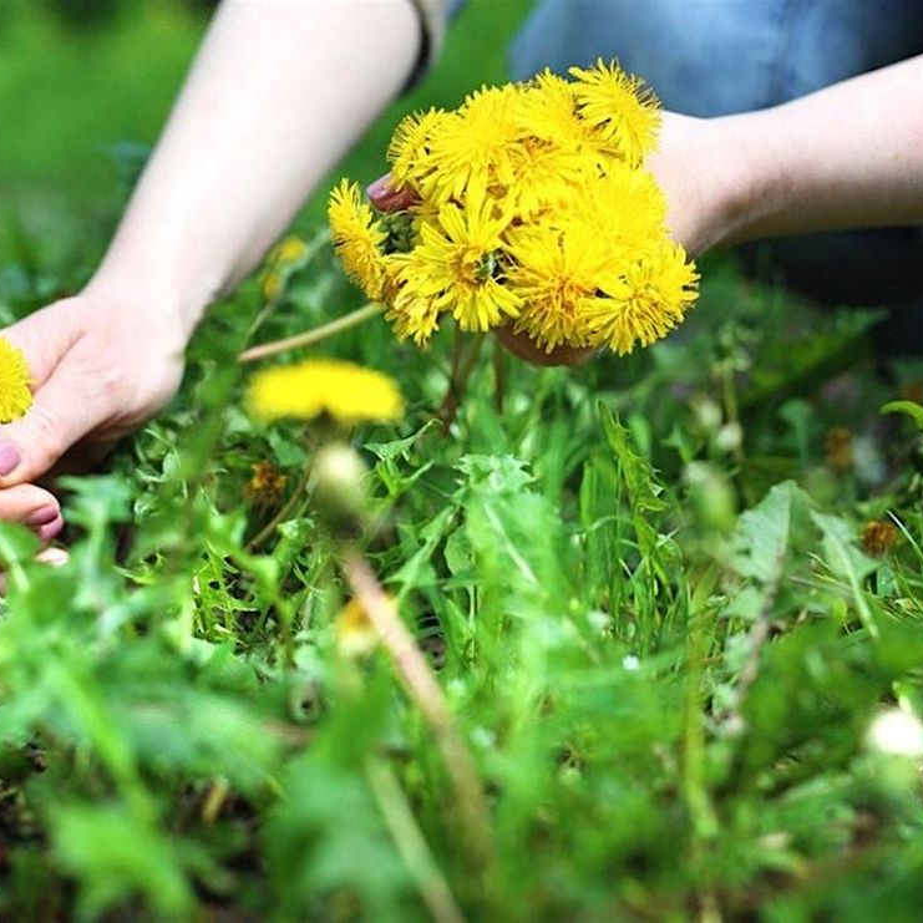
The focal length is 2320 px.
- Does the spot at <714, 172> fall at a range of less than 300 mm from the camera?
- no
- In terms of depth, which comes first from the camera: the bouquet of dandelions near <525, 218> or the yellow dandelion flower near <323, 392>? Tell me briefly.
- Should be the yellow dandelion flower.
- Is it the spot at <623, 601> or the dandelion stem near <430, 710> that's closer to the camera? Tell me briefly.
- The dandelion stem near <430, 710>.
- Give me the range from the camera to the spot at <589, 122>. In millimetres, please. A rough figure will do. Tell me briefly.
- Close to 733 mm.
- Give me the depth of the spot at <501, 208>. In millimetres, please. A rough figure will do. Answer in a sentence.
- It's 729 mm away.
